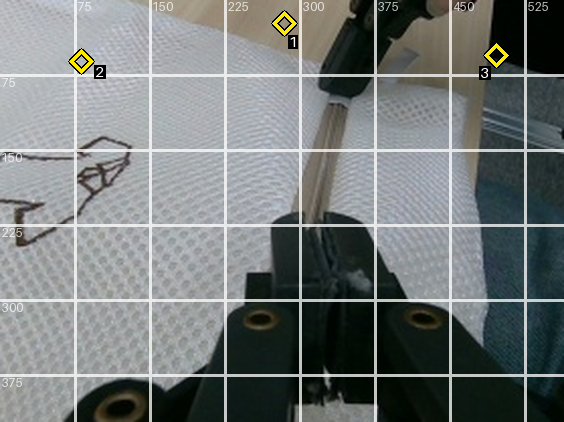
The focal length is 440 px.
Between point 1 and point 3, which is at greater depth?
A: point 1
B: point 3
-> B
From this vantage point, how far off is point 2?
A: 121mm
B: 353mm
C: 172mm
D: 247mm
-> D
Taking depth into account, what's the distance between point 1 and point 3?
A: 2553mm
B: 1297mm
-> B
